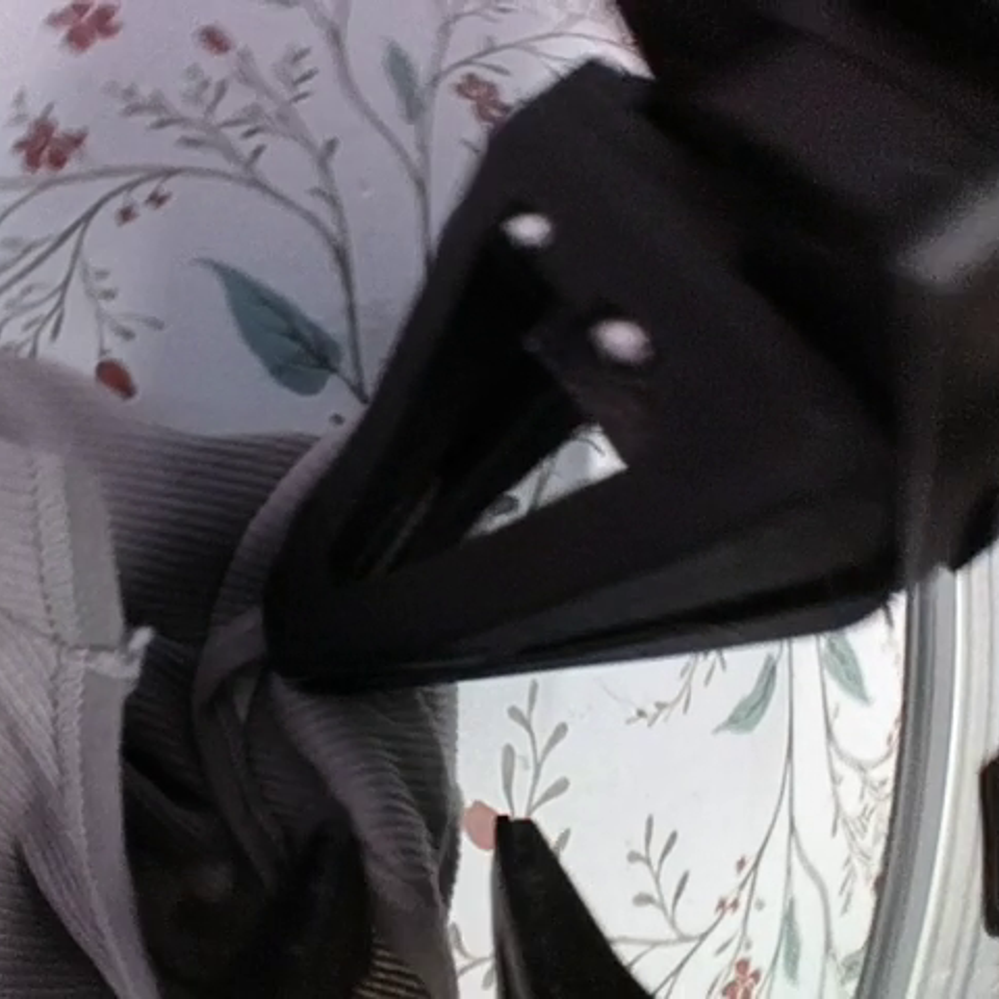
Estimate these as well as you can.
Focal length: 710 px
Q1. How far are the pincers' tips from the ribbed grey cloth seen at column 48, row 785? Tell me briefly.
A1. 5.3 cm, roughly.

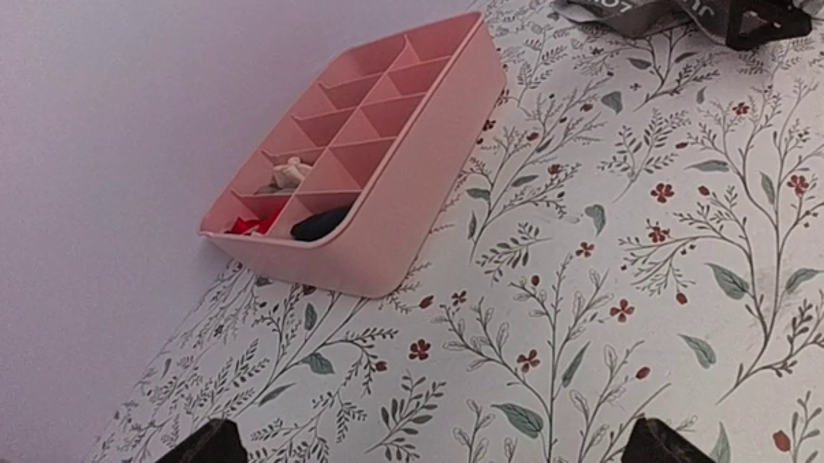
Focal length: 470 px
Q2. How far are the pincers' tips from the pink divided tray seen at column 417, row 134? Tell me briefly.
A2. 28.9 cm, roughly.

